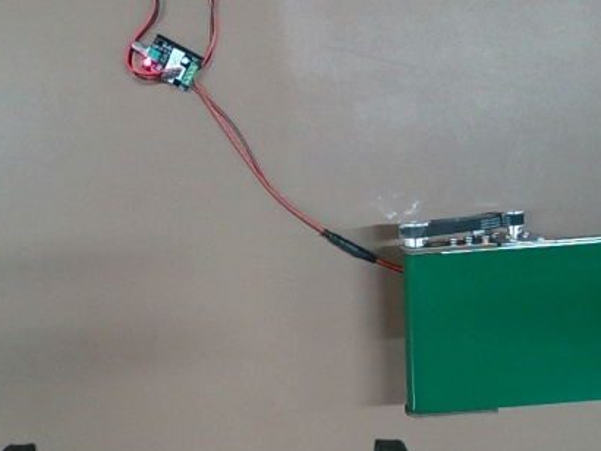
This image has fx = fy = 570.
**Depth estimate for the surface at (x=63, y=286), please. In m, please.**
0.548

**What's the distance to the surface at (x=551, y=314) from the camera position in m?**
0.525

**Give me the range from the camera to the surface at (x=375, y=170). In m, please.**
0.564

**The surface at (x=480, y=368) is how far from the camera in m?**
0.526

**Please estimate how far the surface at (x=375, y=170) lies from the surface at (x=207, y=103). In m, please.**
0.175

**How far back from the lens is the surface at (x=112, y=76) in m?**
0.527

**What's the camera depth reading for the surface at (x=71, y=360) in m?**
0.558

